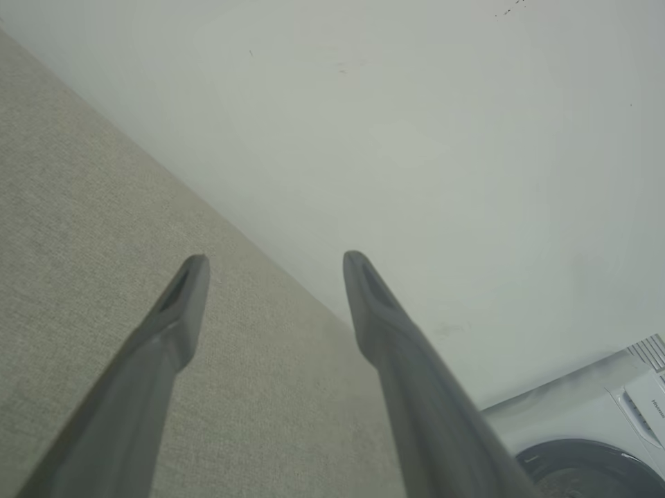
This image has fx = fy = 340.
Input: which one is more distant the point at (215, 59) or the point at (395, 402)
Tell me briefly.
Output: The point at (215, 59) is more distant.
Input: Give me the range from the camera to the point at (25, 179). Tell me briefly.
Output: It's 21.0 centimetres away.
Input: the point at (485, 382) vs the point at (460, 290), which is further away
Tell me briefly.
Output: I think the point at (485, 382).
